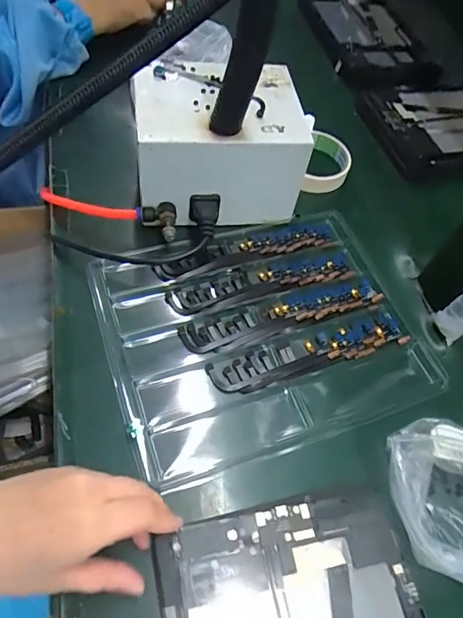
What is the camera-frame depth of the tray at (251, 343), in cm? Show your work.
Opposite edges: (133, 457), (438, 360)
Physical size across the line of sight ≈ 28.8 cm
Size in pixels = √((438 - 133)² + (457 - 360)²) = 320 px
Focal length ≈ 450 px
Distance from the camera = focal length · physical size / size in pixels = 450 · 28.8 / 320 = 40.5 cm
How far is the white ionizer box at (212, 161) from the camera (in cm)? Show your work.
Opposite edges: (137, 143), (314, 143)
Physical size across the line of sight ≈ 17.9 cm
Size in pixels = 314 - 137 = 177 px
Distance from the camera = focal length · physical size / size in pixels = 450 · 17.9 / 177 = 45.5 cm
